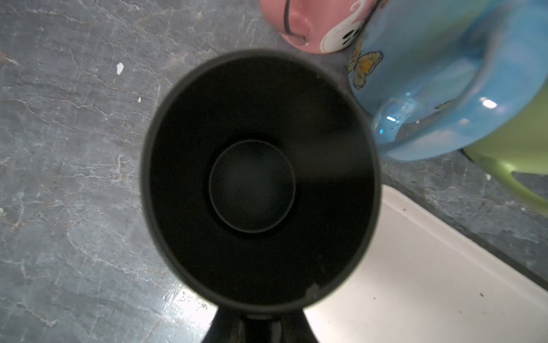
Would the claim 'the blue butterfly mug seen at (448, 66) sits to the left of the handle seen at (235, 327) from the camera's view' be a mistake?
yes
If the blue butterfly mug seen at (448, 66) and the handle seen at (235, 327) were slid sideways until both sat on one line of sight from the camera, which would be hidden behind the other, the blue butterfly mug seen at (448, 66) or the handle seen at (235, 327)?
the blue butterfly mug
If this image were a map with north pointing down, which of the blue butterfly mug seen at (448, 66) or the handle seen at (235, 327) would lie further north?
the handle
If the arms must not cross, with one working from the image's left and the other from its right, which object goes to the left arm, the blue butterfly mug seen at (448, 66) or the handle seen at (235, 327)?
the handle
